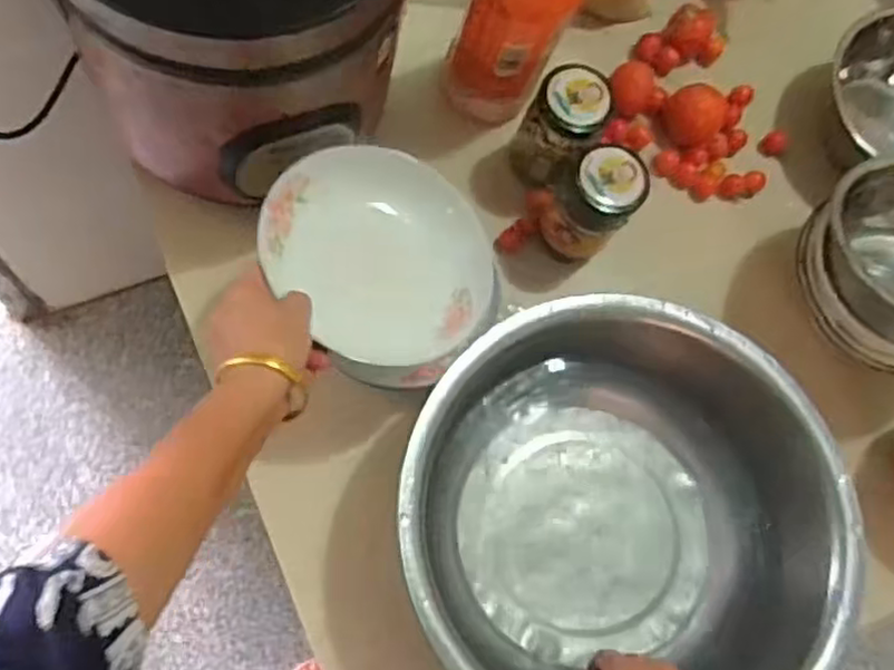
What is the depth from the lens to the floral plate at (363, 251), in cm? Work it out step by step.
Edge pixels: (289, 168), (467, 346)
Real size across the view ~ 18.4 cm
Apparent size = sqrt((467 - 289)**2 + (346 - 168)**2) = 252 px
Focal length ~ 750 px
Distance = focal length * real size / apparent size = 750 * 18.4 / 252 = 54.8 cm
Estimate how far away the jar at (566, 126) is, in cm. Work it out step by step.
Edge pixels: (589, 66), (526, 188)
Real size across the view ~ 11.9 cm
Apparent size = sqrt((589 - 526)**2 + (188 - 66)**2) = 137 px
Distance = focal length * real size / apparent size = 750 * 11.9 / 137 = 65.1 cm
